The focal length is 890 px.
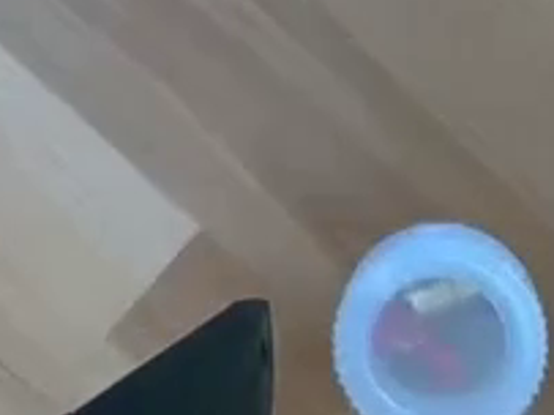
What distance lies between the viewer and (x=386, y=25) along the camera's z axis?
18.7 cm

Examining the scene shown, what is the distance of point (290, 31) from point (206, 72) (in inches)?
0.81

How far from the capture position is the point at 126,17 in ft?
0.652

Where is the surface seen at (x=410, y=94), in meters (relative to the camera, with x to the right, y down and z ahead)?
(0.029, -0.024, 0.186)

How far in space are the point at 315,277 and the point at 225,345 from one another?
0.330 ft

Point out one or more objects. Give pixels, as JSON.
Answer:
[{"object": "small upright white-capped bottle", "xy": [440, 337]}]

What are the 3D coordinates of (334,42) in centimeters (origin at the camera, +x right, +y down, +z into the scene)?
(1.3, -3.6, 18.9)

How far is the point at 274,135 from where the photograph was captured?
192 millimetres

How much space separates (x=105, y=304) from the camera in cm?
20.0

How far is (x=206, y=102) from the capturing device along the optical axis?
0.195m

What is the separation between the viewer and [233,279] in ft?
0.638

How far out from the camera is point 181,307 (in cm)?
19.7

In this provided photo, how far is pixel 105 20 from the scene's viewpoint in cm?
20.0

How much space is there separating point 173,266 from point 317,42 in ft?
0.190
